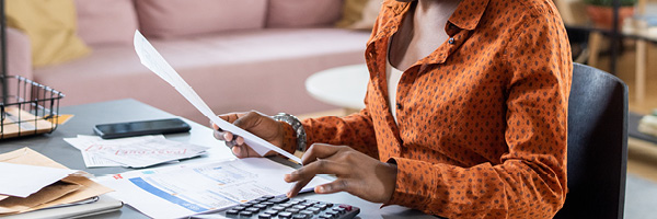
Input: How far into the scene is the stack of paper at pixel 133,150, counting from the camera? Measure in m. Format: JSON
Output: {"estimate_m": 1.71}
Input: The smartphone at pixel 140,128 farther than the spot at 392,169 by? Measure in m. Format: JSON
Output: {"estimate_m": 0.36}
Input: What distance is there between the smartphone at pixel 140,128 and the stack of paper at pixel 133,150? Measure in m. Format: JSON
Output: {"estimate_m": 0.12}
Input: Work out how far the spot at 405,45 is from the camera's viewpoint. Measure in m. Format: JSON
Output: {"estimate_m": 1.74}
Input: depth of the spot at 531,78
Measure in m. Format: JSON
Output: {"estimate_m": 1.49}
